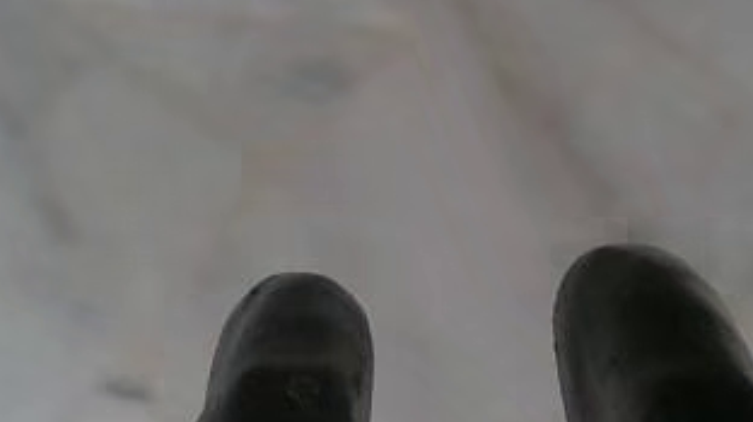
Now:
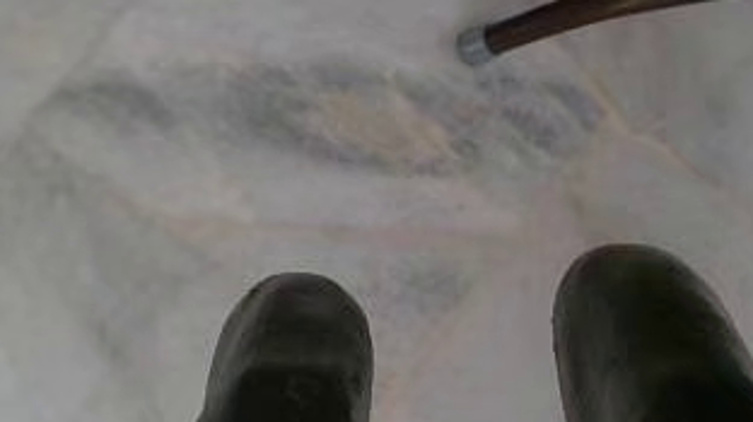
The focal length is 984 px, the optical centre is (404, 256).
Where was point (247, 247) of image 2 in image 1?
[146, 35]
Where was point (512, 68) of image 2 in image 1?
out of view
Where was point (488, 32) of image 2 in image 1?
out of view
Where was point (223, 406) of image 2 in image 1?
on the gripper
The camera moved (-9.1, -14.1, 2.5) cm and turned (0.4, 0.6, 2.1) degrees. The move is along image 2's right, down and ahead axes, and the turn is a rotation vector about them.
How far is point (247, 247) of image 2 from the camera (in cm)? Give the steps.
Match in image 1: (146, 35)
Lens distortion: small
Without the rotation = (146, 35) rotated by (-0.4, -0.6, -2.1) degrees = (128, 51)
Parallax in y = 51 - 247 = -196 px
Pixels from centre = 51 - 256 = -205 px
Depth = (focal length · move down - pixels from centre · move ahead) / parallax = (984 · (-14.1) - (-205) · 2.5) / (-196) = (-13874.4 - (-512.5)) / (-196) = -13361.9 / (-196) = 68.2 cm
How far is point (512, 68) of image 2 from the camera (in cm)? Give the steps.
Match in image 1: out of view, so can't triangulate
Depth by eye ≈ 70.5 cm
